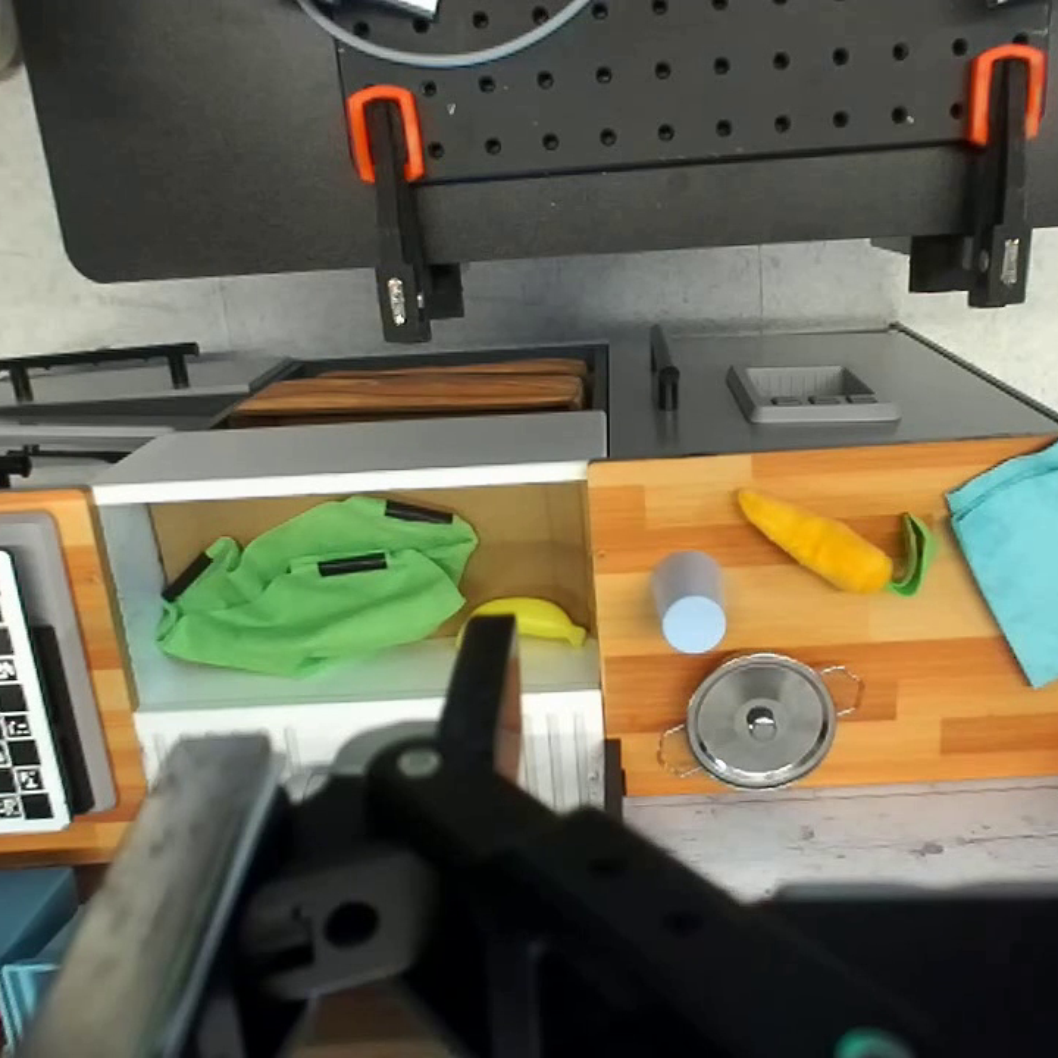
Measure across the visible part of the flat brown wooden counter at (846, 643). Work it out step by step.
Physical size ≈ 23.7 cm
Endpoints: (834, 448), (855, 784)
Apparent size = sqrt((855 - 834)^2 + (784 - 448)^2) = 337 px
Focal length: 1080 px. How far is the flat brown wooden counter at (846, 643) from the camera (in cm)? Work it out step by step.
Depth = focal length * physical size / apparent size = 1080 * 23.7 / 337 = 76.0 cm
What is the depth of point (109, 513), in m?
0.77
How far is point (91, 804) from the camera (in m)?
0.78
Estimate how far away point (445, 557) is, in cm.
80.8
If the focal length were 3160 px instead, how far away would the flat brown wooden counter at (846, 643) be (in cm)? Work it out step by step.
Depth = focal length * physical size / apparent size = 3160 * 23.7 / 337 = 222.2 cm
